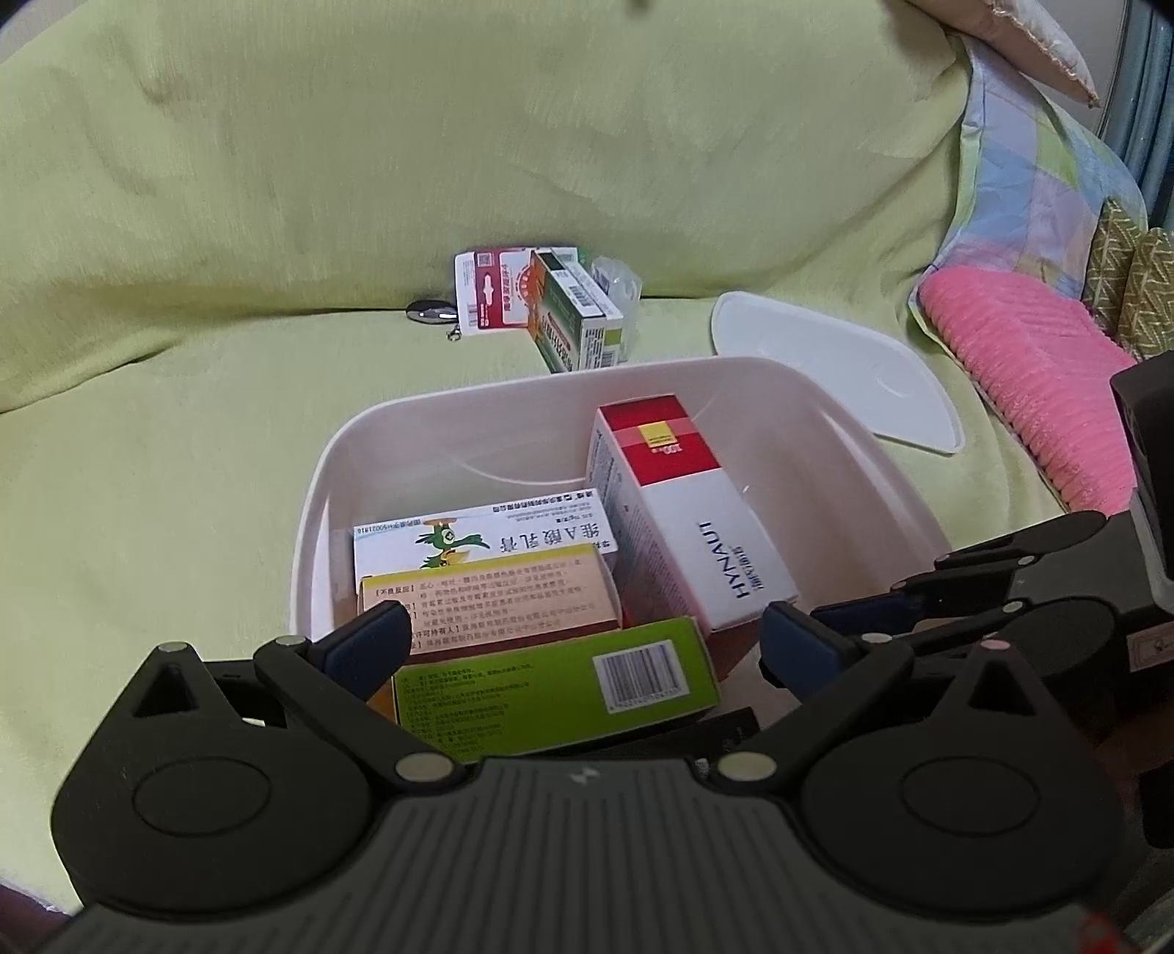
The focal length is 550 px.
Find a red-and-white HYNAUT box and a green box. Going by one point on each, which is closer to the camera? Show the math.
Red-and-white HYNAUT box: at (682, 514), depth ≈ 23.8 cm
Green box: at (552, 682), depth ≈ 19.0 cm
Comparison: 19.0 < 23.8
Answer: green box
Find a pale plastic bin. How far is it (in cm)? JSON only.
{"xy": [513, 389], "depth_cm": 26.7}
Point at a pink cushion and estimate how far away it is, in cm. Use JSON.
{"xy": [1027, 381], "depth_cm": 48.2}
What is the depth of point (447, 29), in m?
0.338
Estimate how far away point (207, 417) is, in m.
0.415
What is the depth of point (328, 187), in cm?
41.8
